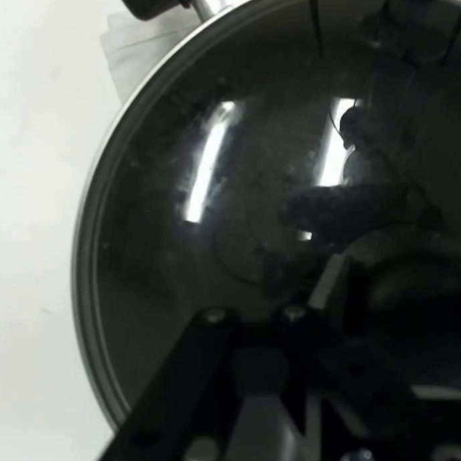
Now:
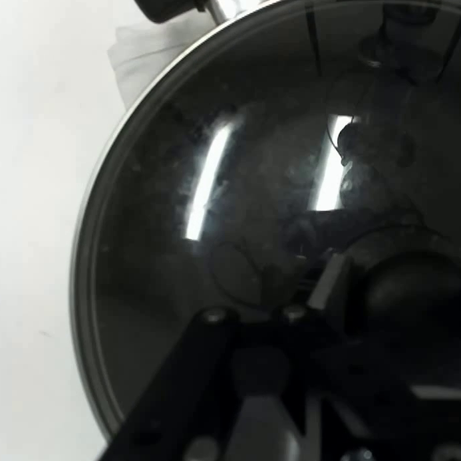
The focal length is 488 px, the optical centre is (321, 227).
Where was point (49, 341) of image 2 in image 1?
[51, 321]
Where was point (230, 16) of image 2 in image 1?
[217, 11]
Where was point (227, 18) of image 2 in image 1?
[214, 12]
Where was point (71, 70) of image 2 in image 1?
[65, 58]
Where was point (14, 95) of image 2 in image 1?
[9, 83]
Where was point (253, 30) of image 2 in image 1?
[236, 31]
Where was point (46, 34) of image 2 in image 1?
[39, 21]
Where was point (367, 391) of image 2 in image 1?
on the gripper
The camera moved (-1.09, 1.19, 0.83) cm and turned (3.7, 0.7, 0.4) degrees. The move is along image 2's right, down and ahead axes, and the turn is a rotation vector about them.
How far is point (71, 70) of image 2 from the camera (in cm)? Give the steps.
Match in image 1: (65, 58)
Lens distortion: small
With the camera's turn undone = (65, 58) rotated by (-3.7, -0.7, -0.4) degrees = (61, 93)
Parallax in y = 93 - 70 = 23 px
Pixels from centre = 93 - 227 = -134 px
Depth = (focal length · move down - pixels from centre · move ahead) / parallax = (488 · 1.19 - (-134) · 0.83) / 23 = (580.72 - (-111.22)) / 23 = 691.94 / 23 = 30.1 cm
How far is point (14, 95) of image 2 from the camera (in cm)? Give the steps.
Match in image 1: (9, 83)
Lens distortion: small
With the camera's turn undone = (9, 83) rotated by (-3.7, -0.7, -0.4) degrees = (5, 118)
Parallax in y = 118 - 95 = 23 px
Pixels from centre = 118 - 227 = -109 px
Depth = (focal length · move down - pixels from centre · move ahead) / parallax = (488 · 1.19 - (-109) · 0.83) / 23 = (580.72 - (-90.47)) / 23 = 671.19 / 23 = 29.2 cm
